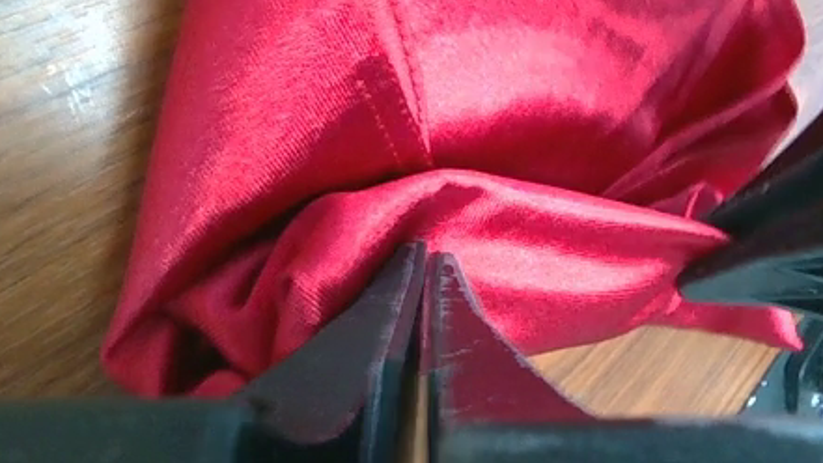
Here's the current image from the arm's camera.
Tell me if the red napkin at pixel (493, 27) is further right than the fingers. Yes
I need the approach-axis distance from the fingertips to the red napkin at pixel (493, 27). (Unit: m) 0.053 m
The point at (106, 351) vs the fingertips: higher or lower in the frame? Lower
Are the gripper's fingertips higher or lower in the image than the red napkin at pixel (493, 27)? Lower
